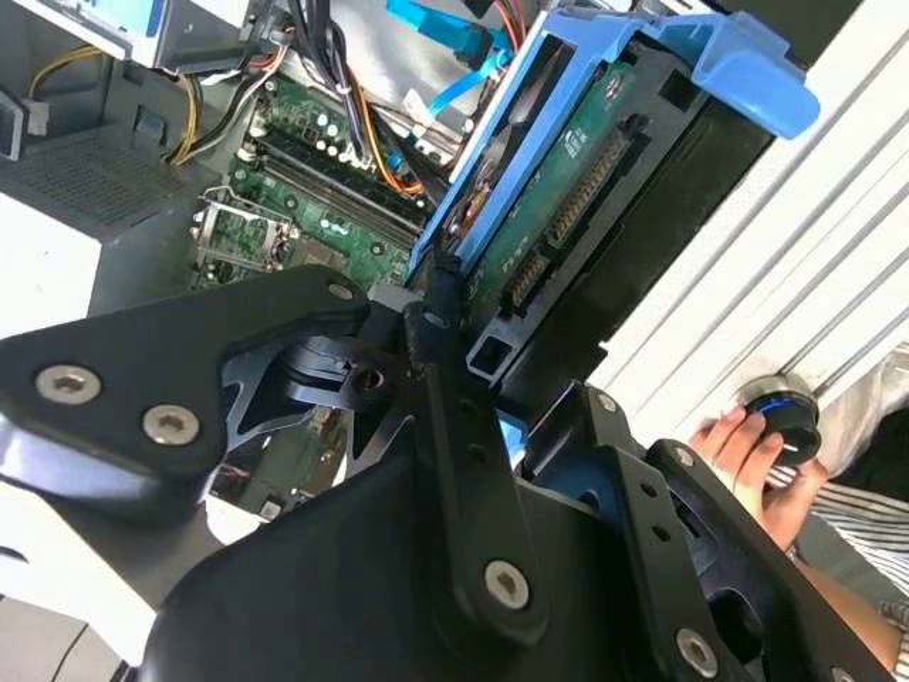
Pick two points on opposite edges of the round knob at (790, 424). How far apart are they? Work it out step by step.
Physical span ≈ 7.6 cm
Edges: (763, 376), (810, 458)
Span in the image = √((810 - 763)² + (458 - 376)²) = 95 px
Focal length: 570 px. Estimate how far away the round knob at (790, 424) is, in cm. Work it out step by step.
Depth = focal length · physical span / span in the image = 570 · 7.6 / 95 = 45.6 cm
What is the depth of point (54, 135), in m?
0.373
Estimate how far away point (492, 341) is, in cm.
13.6
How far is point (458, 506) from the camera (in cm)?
7.3
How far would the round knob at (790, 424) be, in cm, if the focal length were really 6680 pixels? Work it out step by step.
Depth = focal length · physical span / span in the image = 6680 · 7.6 / 95 = 534.4 cm
